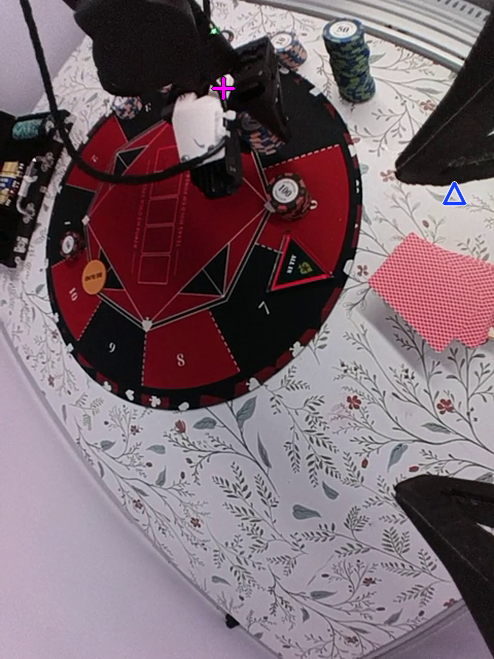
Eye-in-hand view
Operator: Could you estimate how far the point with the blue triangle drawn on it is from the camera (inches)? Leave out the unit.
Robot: 11.1
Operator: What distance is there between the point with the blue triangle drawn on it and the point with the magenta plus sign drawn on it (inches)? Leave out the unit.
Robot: 9.2
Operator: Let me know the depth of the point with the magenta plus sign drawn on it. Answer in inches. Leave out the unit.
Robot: 8.6
